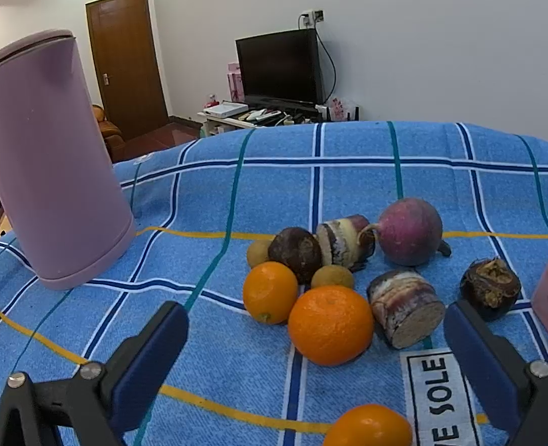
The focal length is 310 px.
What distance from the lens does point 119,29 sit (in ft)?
10.351

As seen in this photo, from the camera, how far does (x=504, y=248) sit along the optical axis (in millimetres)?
201

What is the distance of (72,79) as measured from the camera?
0.213m

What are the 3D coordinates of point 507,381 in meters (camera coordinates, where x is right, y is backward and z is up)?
(0.058, -0.055, -0.042)

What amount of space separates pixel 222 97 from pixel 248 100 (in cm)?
76.0

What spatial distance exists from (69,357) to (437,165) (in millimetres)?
361

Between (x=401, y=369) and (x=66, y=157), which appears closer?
(x=401, y=369)

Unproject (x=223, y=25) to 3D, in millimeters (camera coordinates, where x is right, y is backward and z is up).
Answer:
(-481, -2227, 1665)

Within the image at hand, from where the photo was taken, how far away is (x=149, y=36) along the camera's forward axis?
3.444 metres

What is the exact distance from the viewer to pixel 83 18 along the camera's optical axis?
2.789m

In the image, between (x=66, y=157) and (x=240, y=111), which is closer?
(x=66, y=157)

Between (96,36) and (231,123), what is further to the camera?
(96,36)

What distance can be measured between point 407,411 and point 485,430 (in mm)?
45

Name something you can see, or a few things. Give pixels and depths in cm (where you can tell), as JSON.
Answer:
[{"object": "tall lilac kettle", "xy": [49, 163]}, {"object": "lone orange kumquat", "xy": [365, 442], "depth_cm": 10.1}, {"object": "purple round radish", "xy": [411, 230], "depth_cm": 19.4}]

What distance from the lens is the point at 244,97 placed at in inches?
83.57

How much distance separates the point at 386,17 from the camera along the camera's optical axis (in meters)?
1.164

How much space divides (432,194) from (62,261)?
0.355 metres

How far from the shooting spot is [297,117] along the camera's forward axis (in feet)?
5.390
